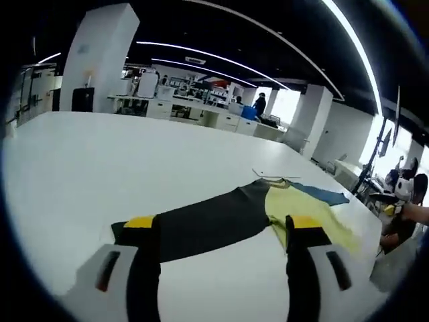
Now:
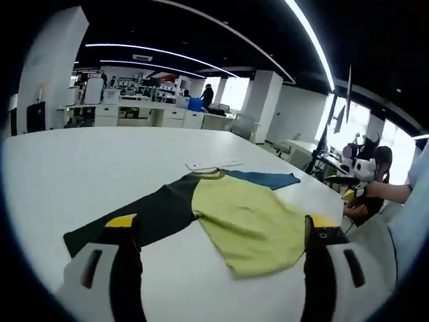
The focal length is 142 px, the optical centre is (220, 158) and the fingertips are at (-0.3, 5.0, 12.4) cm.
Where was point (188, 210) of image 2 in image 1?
[263, 215]
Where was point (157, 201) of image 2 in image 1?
[231, 202]
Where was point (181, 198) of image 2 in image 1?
[255, 202]
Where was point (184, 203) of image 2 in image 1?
[258, 208]
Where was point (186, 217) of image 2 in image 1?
[260, 222]
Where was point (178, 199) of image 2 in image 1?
[252, 203]
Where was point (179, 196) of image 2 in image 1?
[252, 200]
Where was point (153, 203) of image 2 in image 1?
[227, 204]
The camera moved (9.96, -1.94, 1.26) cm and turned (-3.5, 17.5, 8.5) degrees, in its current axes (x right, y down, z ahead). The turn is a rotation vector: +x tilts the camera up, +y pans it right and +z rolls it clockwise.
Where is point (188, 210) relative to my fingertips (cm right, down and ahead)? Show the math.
Match in image 1: (263, 215)
Lens distortion: too large to triangulate
Depth by eye: about 32.6 cm
Right of the camera: about -8.0 cm
Down from the camera: about 12.9 cm
From the fingertips = (right, down, depth) - fingertips = (-8.0, 12.9, 32.6) - (-0.3, 5.0, 12.4) = (-7.7, 7.9, 20.2) cm
Would the fingertips close on that exact spot? no
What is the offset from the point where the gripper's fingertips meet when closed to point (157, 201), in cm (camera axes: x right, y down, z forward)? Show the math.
Match in image 1: (231, 202)
Lens distortion: too large to triangulate
Depth by eye: about 32.4 cm
Right of the camera: about -16.3 cm
Down from the camera: about 11.1 cm
From the fingertips = (right, down, depth) - fingertips = (-16.3, 11.1, 32.4) - (-0.3, 5.0, 12.4) = (-16.0, 6.1, 20.0) cm
Would the fingertips close on that exact spot? no
